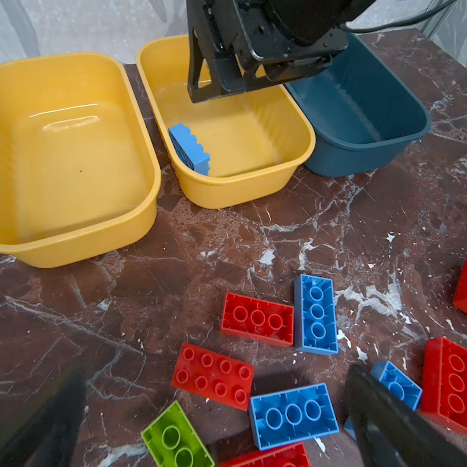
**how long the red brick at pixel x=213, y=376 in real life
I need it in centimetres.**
It comes to about 6.4 cm.

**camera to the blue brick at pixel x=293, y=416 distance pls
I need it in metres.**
I'd say 0.210 m.

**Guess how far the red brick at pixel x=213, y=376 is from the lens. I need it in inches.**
Around 8.5 in.

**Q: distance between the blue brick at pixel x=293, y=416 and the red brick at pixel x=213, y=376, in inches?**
Straight line: 2.8 in.

